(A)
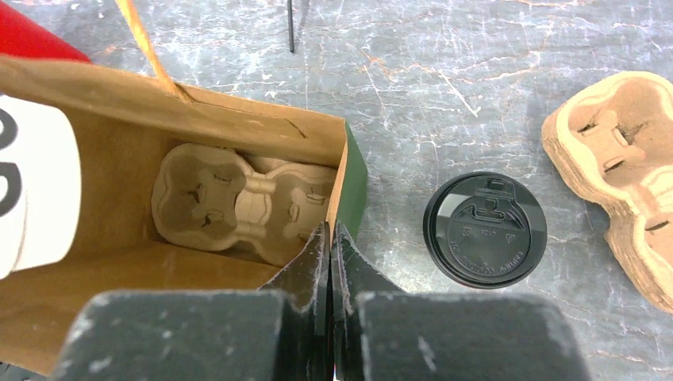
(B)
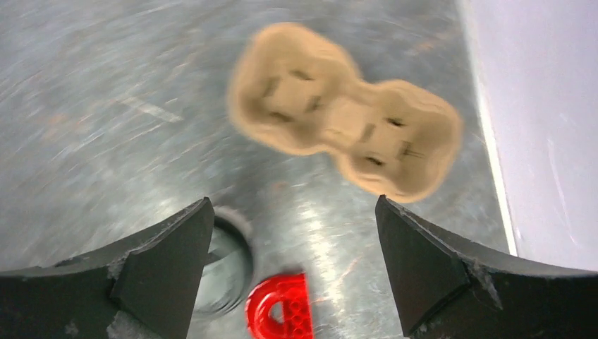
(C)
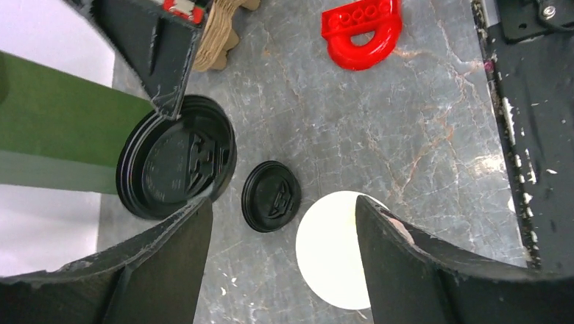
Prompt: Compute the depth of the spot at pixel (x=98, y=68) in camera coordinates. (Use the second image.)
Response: 334 mm

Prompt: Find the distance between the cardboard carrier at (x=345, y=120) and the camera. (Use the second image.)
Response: 279 mm

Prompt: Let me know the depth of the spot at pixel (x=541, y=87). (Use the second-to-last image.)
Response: 321 mm

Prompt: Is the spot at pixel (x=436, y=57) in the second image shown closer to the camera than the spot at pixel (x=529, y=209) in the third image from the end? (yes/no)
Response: No

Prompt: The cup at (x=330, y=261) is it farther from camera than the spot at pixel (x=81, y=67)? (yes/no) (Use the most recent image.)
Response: No

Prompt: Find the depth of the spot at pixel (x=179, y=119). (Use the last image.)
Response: 239 mm

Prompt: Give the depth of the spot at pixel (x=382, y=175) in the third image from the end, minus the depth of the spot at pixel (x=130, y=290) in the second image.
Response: 312 mm

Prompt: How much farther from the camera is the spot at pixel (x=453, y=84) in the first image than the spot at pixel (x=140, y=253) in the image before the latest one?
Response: 313 mm

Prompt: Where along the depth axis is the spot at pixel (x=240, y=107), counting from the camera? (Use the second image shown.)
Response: 269 mm

